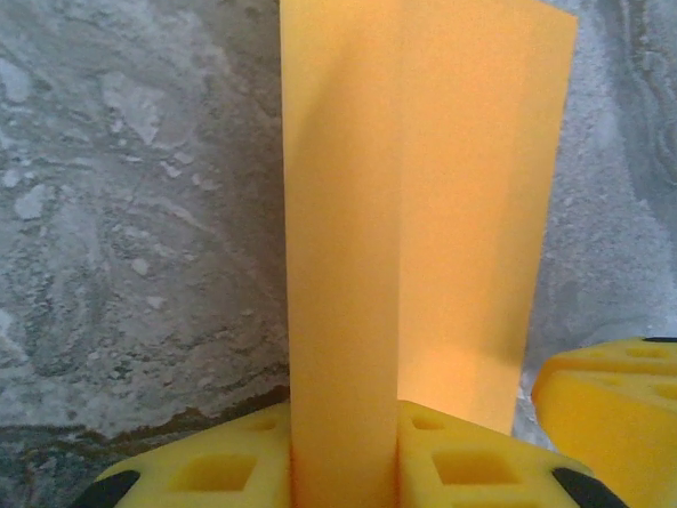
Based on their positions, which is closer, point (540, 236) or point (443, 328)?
point (443, 328)

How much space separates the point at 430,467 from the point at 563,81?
0.362 ft

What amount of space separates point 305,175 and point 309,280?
15 mm

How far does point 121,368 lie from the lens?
77mm

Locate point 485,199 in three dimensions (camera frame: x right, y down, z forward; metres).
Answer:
(0.037, -0.014, 0.113)

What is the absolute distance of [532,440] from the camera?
15.4 cm

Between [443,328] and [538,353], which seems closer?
[443,328]

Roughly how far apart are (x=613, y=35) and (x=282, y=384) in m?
0.14

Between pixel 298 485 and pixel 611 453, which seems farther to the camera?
pixel 611 453

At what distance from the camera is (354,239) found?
0.06 metres

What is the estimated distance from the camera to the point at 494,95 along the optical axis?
0.11 metres

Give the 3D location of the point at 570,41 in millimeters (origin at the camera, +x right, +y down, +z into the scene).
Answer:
(63, -58, 122)

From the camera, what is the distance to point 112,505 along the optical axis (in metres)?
0.06

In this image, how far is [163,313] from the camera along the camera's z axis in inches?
3.13

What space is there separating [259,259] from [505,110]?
7.2 cm

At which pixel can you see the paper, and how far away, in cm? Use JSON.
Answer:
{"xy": [422, 188], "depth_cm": 9.8}

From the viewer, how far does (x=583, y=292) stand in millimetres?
153

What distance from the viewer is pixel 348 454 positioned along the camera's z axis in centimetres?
6.6
